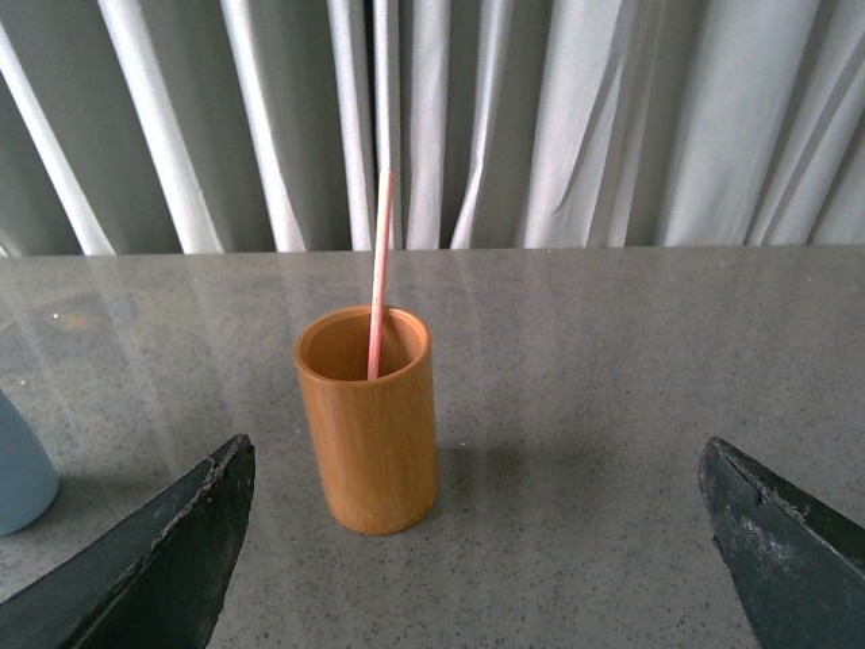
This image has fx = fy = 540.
How far off are the gripper fingertips from the cup at (371, 426)?
=> My estimate: 20.7 cm.
